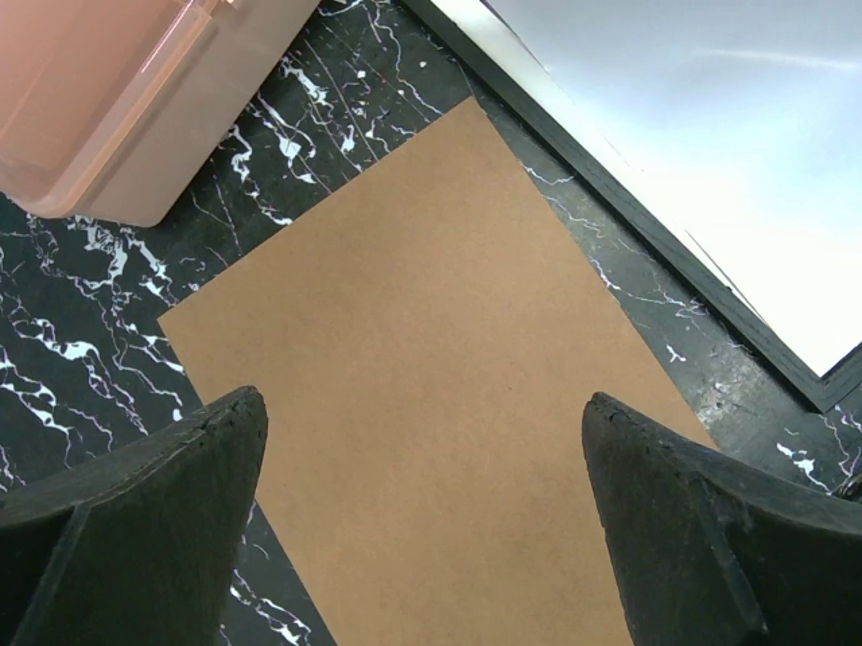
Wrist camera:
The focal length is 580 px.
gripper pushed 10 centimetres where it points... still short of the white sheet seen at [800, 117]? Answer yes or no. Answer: Yes.
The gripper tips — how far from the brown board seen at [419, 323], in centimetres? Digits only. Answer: 27.9
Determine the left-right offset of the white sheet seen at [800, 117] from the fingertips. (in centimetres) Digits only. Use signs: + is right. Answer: +25.3
